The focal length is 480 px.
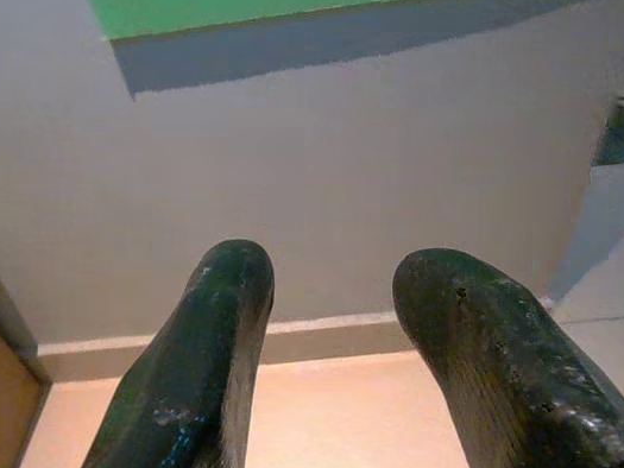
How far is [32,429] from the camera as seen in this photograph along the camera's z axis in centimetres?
83.4

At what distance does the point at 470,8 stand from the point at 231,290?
0.56 metres

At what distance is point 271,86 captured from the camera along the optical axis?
577 millimetres

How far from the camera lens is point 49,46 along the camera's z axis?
20.90 inches

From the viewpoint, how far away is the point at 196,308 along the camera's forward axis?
0.07 metres

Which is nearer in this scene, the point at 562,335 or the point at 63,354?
the point at 562,335

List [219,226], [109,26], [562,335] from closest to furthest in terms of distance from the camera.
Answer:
[562,335] < [109,26] < [219,226]

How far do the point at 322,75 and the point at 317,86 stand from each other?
0.047 ft

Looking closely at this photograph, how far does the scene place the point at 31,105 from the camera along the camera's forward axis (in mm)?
575

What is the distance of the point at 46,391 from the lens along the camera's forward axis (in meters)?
0.88

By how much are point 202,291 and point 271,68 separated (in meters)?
0.53

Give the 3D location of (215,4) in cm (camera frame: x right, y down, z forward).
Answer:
(-9.9, -23.7, 49.9)

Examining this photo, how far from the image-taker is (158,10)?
498 mm

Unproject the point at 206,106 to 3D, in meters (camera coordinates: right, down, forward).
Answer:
(-0.129, -0.155, 0.589)

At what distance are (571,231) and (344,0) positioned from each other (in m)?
0.53

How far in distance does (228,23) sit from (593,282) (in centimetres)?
85.7

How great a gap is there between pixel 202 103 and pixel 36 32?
0.19 meters

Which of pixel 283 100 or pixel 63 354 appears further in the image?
pixel 63 354

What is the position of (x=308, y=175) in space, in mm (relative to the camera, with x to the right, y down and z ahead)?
(-5, -80, 666)

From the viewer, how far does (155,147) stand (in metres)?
0.62

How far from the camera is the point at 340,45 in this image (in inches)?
21.71

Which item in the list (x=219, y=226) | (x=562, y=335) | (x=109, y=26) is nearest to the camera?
(x=562, y=335)

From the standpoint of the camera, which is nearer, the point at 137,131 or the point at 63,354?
the point at 137,131
